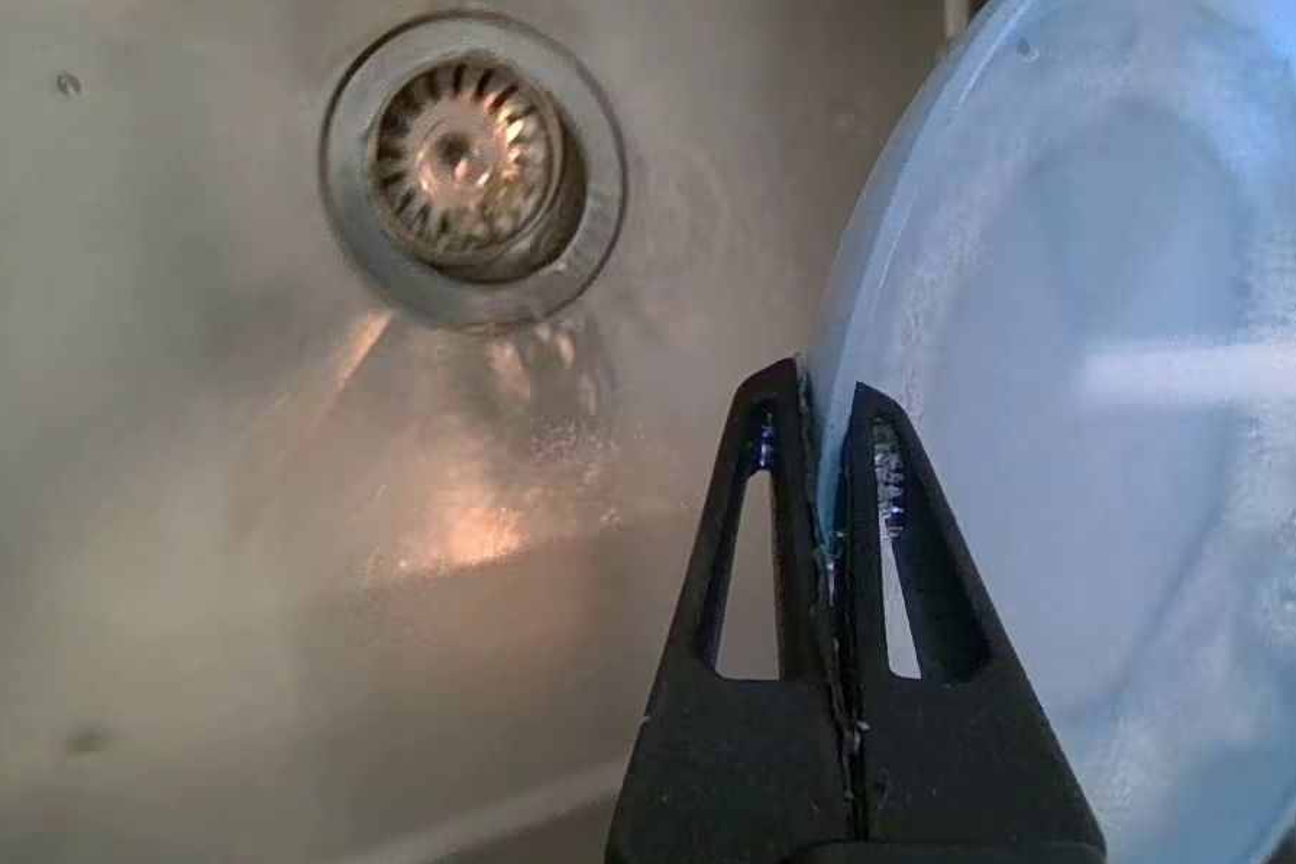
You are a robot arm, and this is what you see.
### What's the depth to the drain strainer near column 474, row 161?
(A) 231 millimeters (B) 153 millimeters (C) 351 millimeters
(C)

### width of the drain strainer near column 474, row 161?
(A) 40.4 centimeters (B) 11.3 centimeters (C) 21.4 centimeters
(B)

